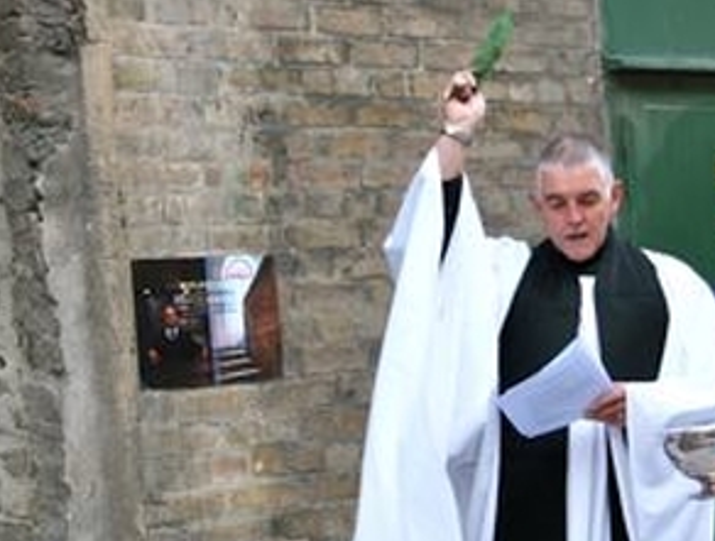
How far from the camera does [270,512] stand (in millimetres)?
6017

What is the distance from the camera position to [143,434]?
224 inches

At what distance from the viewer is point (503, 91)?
22.7 feet

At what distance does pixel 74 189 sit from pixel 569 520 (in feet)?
5.36

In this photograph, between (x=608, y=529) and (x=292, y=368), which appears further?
(x=292, y=368)

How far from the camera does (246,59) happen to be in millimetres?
6091

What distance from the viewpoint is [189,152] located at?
5905 millimetres

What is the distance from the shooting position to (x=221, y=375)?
19.4ft

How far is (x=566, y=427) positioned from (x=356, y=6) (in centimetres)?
187

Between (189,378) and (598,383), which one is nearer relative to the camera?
(598,383)

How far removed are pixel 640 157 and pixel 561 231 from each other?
2239 millimetres

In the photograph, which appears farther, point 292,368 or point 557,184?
point 292,368

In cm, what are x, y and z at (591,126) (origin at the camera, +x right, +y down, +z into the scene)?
(83, -51, 722)

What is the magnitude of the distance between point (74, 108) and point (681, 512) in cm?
198

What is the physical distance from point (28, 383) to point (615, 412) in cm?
164

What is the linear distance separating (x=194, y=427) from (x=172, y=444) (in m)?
0.10

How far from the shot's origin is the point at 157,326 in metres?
5.76

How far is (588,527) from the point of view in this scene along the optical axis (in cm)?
508

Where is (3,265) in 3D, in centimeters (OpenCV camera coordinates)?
(-99, -1, 563)

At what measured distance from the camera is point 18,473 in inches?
220

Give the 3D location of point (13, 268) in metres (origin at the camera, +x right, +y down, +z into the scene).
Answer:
(-0.95, -0.01, 5.60)
